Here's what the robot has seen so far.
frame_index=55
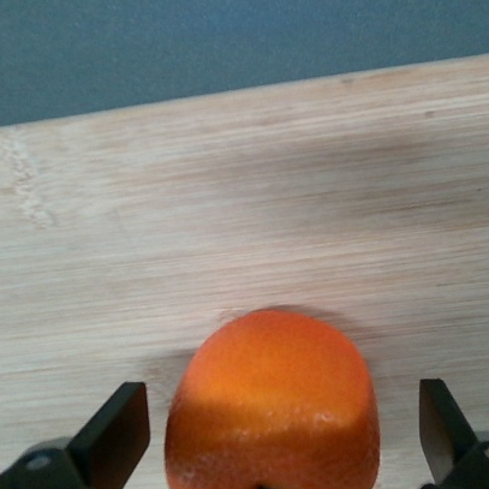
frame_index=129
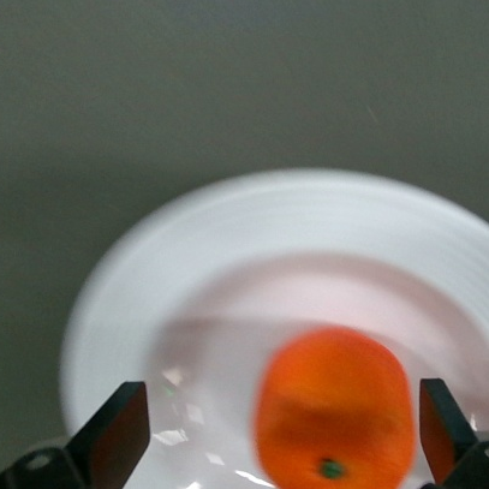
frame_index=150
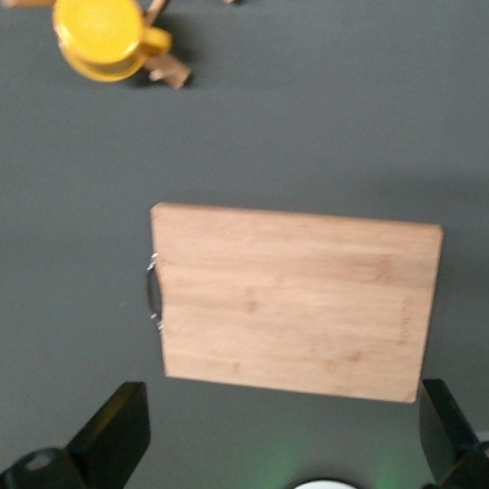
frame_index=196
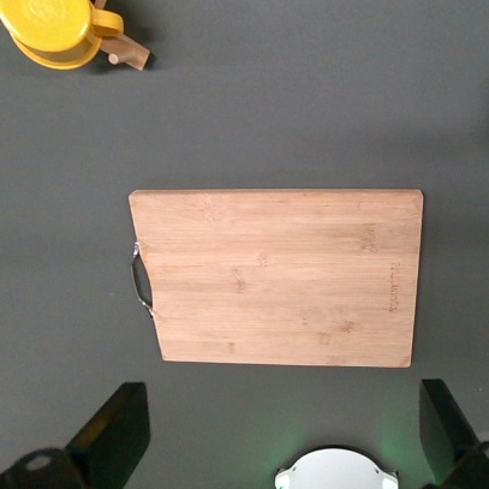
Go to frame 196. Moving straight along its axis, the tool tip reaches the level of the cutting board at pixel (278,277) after 39.4 cm.
